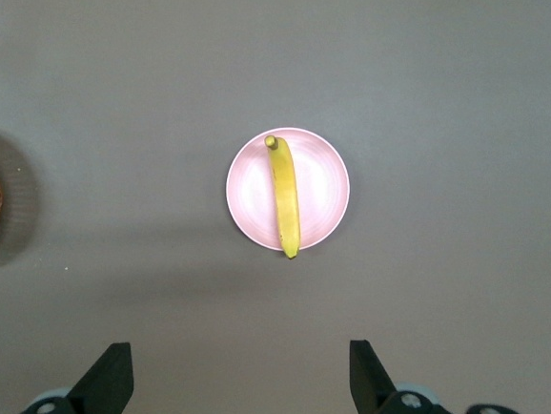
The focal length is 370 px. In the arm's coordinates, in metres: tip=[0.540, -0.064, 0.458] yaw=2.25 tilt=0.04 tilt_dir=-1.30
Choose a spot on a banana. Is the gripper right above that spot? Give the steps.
Banana: pixel (280, 159)
Where the gripper would land: (267, 223)
Offset right in the picture ≈ 0.022 m
Offset up in the picture ≈ 0.100 m
Picture right, in the arm's axes = (cos(yaw), sin(yaw)) = (cos(2.25), sin(2.25)) = (-0.628, 0.778)
Picture up, in the arm's axes = (-sin(yaw), cos(yaw)) = (-0.778, -0.628)
Move = offset right × picture right + offset up × picture up = 0.022 × (-0.628, 0.778) + 0.100 × (-0.778, -0.628) = (-0.092, -0.046) m
Goal = tip + move = (0.540, -0.064) + (-0.092, -0.046) = (0.448, -0.110) m
Length of the move = √((-0.092)² + (-0.046)²) = 0.103 m
Lined up (within 0.02 m)? 0.103 ≥ 0.02, so no
